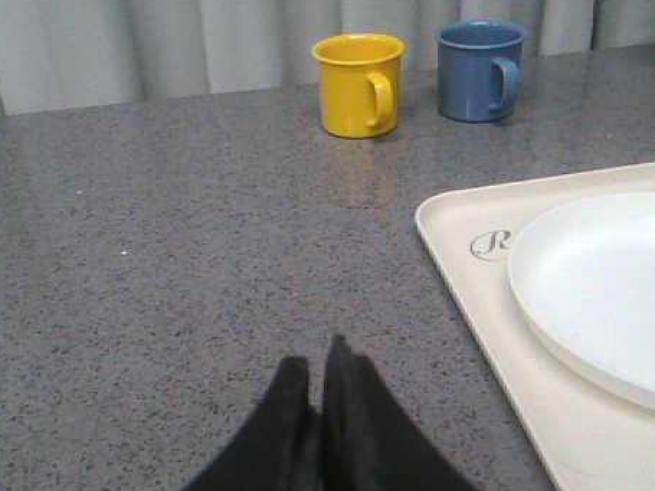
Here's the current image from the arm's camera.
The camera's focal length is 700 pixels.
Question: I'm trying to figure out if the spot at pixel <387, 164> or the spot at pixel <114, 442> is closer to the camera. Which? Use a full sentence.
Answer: Of the spot at pixel <114, 442> and the spot at pixel <387, 164>, the one nearer the lens is the spot at pixel <114, 442>.

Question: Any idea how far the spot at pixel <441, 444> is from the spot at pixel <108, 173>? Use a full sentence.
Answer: Measured in 3D, the distance from the spot at pixel <441, 444> to the spot at pixel <108, 173> is 36.5 centimeters.

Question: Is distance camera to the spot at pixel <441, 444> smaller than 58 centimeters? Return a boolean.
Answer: True

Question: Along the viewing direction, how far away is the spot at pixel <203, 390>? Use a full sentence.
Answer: Looking through the camera, the spot at pixel <203, 390> is about 34.5 centimeters away.

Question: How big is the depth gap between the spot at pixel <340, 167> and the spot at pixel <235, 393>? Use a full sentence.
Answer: In this image, the spot at pixel <340, 167> is behind the spot at pixel <235, 393> by roughly 20.3 centimeters.

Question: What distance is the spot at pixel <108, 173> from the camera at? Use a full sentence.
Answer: The camera sees the spot at pixel <108, 173> at a depth of 56.0 centimeters.

